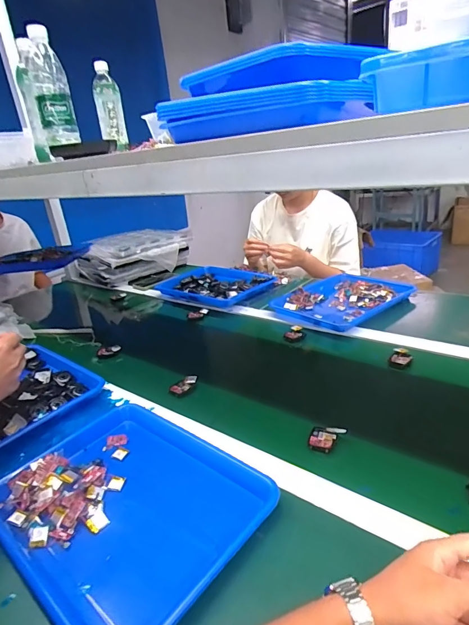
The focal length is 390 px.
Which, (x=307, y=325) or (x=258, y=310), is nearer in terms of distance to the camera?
(x=307, y=325)

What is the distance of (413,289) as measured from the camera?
978 mm

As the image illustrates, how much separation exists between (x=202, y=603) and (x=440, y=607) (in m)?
0.21

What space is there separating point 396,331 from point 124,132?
0.80 metres

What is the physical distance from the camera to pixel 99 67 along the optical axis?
0.90 metres

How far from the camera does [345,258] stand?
4.177ft

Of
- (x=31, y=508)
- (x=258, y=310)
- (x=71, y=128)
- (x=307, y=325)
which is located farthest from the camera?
(x=258, y=310)

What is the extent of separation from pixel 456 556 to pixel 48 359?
31.55 inches

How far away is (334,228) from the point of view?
1.25 m

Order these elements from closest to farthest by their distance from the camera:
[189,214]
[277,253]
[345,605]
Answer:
[345,605] < [277,253] < [189,214]

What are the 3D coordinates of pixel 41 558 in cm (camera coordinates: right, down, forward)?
(-21.8, 27.9, 44.6)

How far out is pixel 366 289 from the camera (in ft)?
3.34

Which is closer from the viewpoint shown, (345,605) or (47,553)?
(345,605)

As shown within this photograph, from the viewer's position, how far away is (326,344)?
0.86 m

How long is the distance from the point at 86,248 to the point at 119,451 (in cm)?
89.7

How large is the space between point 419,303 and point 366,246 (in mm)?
1754

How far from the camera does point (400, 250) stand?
261.0 centimetres

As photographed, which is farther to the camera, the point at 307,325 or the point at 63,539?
the point at 307,325

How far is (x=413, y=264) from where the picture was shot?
2595mm

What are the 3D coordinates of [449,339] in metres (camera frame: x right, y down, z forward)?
(0.458, 0.058, 0.840)

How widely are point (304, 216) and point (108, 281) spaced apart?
67.4cm

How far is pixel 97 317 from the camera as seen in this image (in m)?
1.55

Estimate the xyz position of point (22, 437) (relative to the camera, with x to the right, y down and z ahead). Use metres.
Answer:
(-0.334, 0.197, 0.620)
